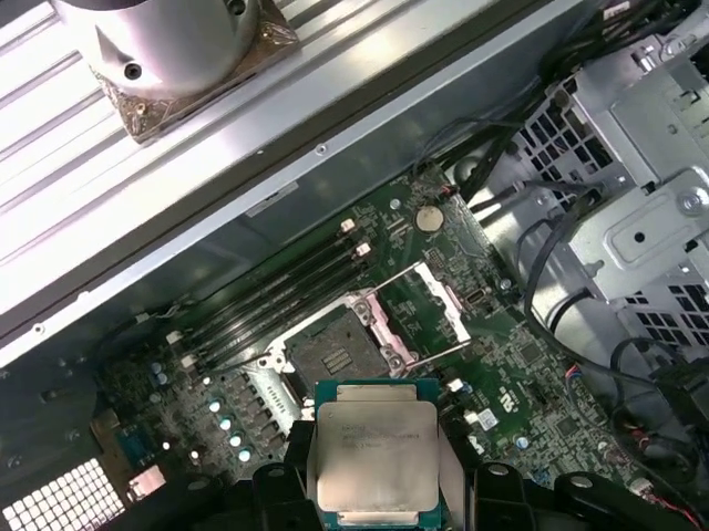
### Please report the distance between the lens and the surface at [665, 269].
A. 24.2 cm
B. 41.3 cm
A. 24.2 cm

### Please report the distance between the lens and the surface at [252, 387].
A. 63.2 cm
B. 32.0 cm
B. 32.0 cm

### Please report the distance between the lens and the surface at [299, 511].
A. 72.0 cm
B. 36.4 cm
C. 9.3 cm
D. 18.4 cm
C. 9.3 cm

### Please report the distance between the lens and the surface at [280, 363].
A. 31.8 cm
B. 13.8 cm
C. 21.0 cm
A. 31.8 cm

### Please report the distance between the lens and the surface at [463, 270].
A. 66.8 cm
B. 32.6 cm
B. 32.6 cm

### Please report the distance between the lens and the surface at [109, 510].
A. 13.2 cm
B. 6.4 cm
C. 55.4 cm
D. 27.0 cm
D. 27.0 cm

